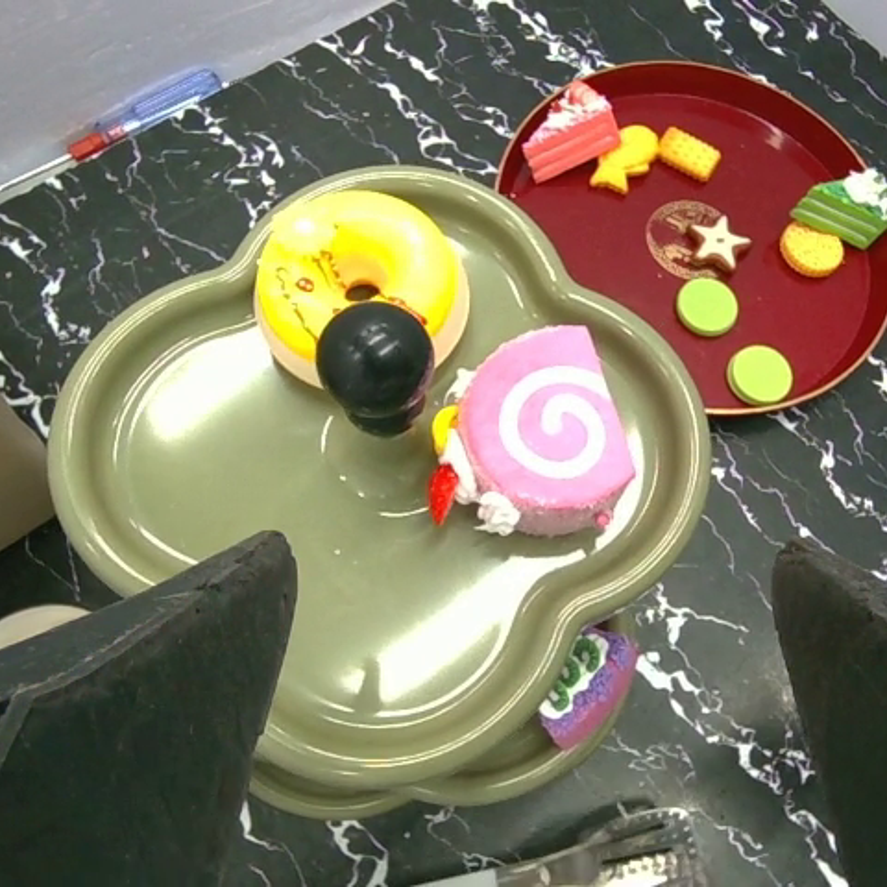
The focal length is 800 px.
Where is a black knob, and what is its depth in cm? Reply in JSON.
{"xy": [376, 342], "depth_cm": 19.3}
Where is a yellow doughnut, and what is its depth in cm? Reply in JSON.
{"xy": [353, 239], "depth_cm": 25.4}
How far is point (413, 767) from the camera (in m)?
0.221
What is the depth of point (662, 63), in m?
0.625
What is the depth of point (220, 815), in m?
0.116
